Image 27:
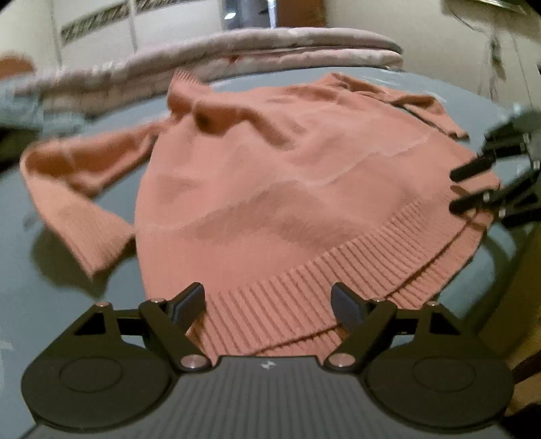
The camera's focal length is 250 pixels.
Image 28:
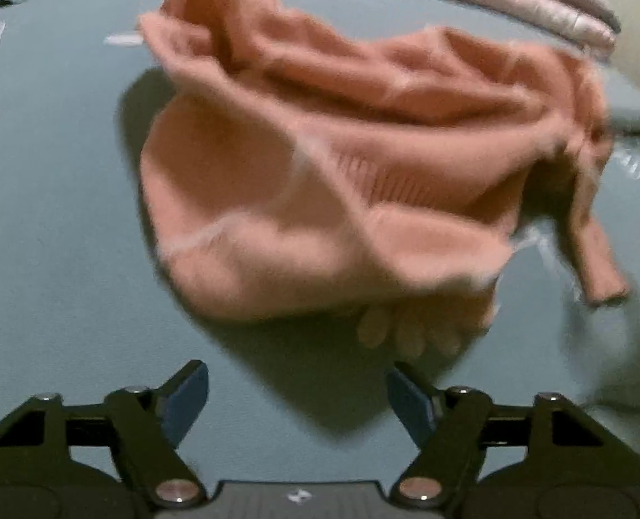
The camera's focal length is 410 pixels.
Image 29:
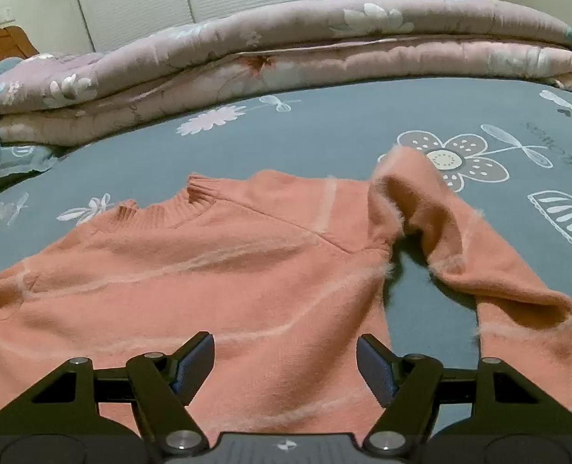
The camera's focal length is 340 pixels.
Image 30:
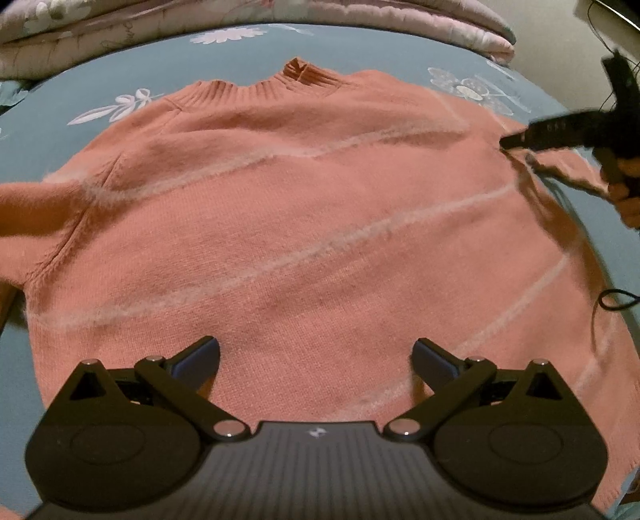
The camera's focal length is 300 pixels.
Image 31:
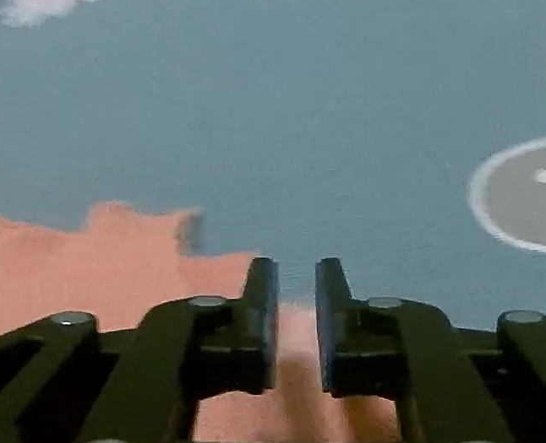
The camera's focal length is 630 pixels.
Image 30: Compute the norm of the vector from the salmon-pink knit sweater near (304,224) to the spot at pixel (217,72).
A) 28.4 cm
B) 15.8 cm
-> A)
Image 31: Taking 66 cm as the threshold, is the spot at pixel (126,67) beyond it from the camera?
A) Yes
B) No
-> B)
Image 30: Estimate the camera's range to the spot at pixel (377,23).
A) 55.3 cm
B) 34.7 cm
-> A)
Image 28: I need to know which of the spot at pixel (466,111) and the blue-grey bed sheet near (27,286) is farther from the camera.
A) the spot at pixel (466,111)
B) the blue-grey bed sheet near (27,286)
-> A)
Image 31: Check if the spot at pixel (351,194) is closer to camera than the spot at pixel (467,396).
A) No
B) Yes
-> A)
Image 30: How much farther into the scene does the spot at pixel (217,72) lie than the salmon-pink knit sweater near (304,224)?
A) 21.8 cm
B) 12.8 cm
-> B)
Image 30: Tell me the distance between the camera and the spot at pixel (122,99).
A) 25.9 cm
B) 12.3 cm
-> A)
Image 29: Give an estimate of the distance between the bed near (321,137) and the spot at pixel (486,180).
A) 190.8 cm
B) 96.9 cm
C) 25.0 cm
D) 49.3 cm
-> C)
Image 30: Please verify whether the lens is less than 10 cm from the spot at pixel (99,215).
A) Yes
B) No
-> B)
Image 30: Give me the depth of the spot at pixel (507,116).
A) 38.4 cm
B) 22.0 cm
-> A)
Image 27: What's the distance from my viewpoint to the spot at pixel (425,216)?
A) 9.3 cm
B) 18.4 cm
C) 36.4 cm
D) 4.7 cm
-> B)
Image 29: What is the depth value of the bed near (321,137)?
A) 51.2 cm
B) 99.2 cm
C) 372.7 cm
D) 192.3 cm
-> A)
